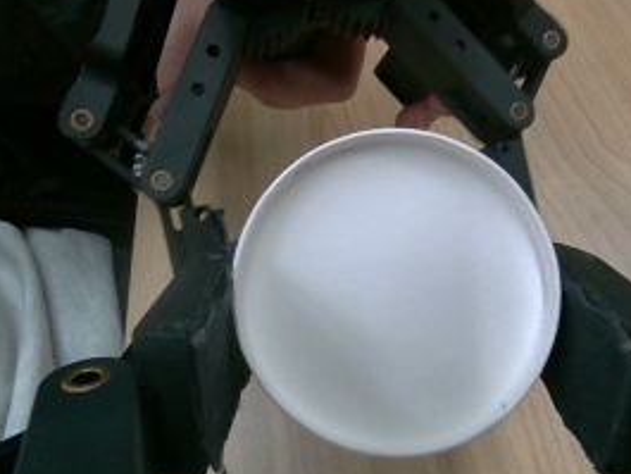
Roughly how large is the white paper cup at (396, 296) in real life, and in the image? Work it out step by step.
Actual size ≈ 5.1 cm
Opposite edges: (396, 129), (396, 456)
Size in pixels = 456 - 129 = 327 px
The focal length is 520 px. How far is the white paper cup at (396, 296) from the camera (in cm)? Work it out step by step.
Depth = focal length × actual size / size in pixels = 520 × 5.1 / 327 = 8.1 cm
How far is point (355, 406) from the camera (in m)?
0.081
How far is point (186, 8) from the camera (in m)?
0.140
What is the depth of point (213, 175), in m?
0.310
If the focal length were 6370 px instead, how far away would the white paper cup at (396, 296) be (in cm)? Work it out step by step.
Depth = focal length × actual size / size in pixels = 6370 × 5.1 / 327 = 99.3 cm
